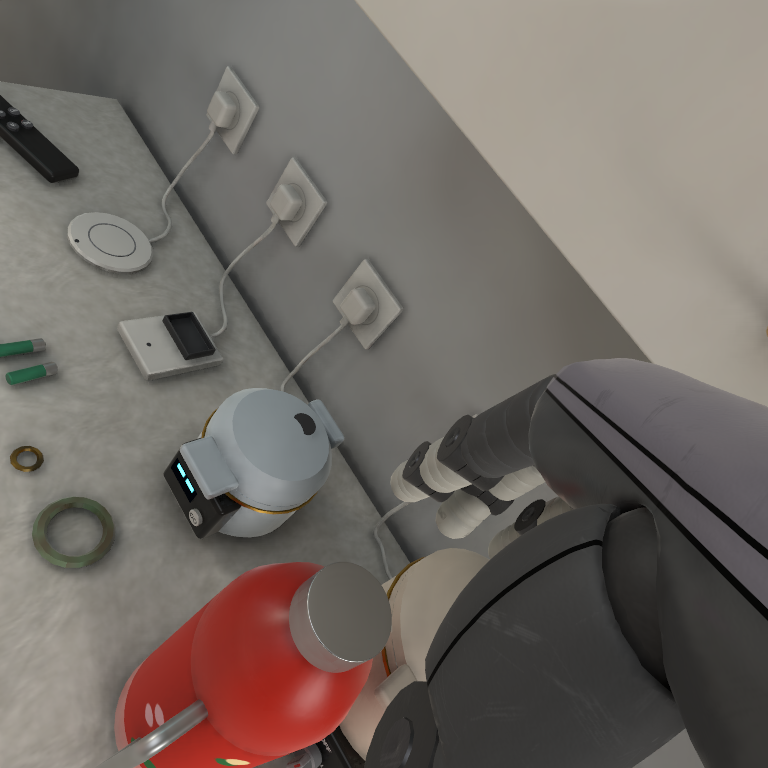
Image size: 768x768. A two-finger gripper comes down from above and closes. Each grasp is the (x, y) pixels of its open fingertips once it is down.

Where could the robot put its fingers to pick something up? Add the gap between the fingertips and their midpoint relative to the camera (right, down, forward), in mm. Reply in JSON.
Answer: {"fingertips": [[27, 515], [118, 550]], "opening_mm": 90, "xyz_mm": [-303, 146, 578]}

